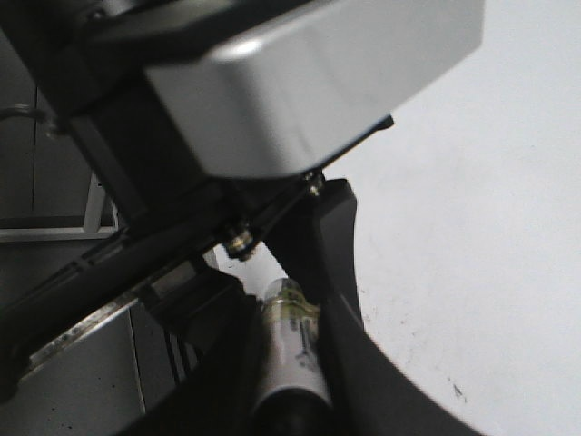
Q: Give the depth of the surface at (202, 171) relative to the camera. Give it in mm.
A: 113 mm
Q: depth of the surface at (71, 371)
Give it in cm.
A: 111.1 cm
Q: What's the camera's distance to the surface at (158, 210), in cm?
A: 12.5 cm
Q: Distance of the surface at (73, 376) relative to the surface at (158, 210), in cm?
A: 117.5 cm
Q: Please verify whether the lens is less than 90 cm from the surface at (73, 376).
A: No
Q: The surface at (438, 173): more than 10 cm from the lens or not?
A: Yes
